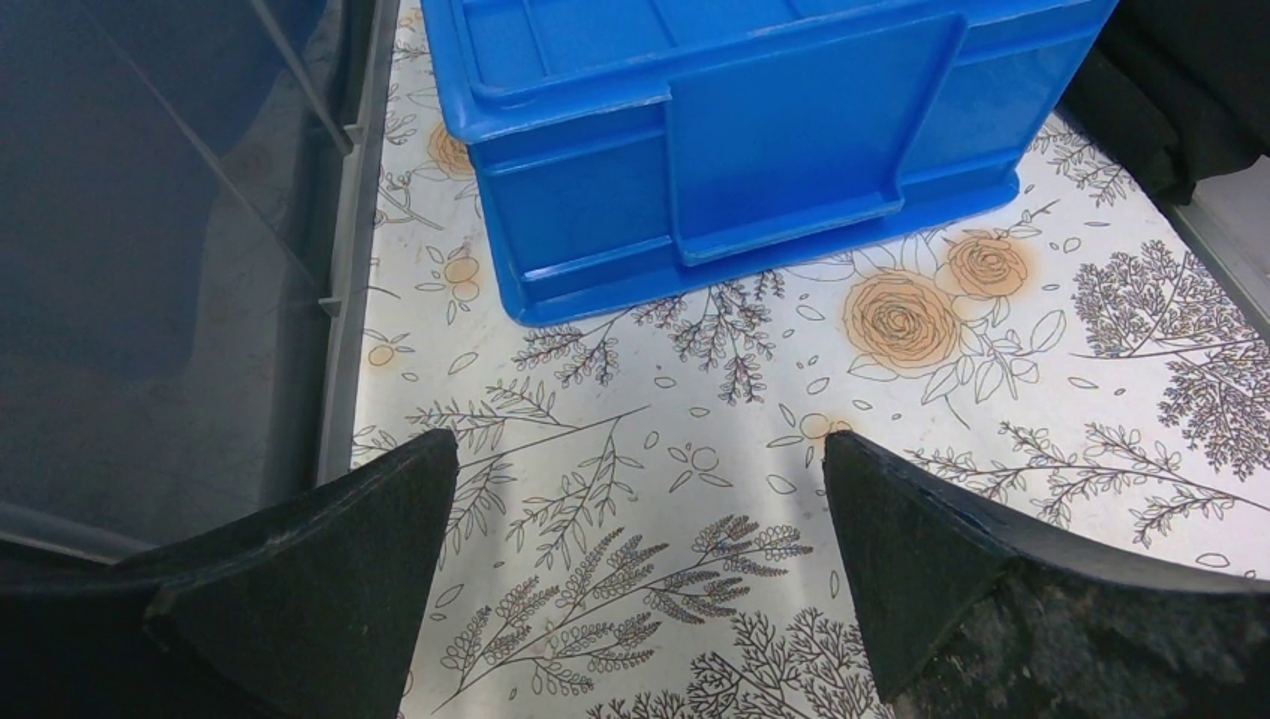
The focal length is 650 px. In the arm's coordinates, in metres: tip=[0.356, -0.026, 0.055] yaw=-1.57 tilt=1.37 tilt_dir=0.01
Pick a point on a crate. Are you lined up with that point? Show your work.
Crate: pixel (712, 141)
Going straight down, the gripper lands at: (647, 510)
Offset right in the picture ≈ 0.021 m
Offset up in the picture ≈ 0.087 m
Picture right, in the arm's axes = (cos(yaw), sin(yaw)) = (cos(-1.57), sin(-1.57)) = (0.001, -1.000)
Picture up, in the arm's axes = (-sin(yaw), cos(yaw)) = (1.000, 0.001)
Move = offset right * picture right + offset up * picture up = 0.021 * (0.001, -1.000) + 0.087 * (1.000, 0.001) = (0.087, -0.021) m
Goal = tip + move = (0.356, -0.026) + (0.087, -0.021) = (0.443, -0.047) m
Length of the move = sqrt(0.087^2 + (-0.021)^2) = 0.089 m
Lined up (within 0.02 m)? 0.089 >= 0.02, so no
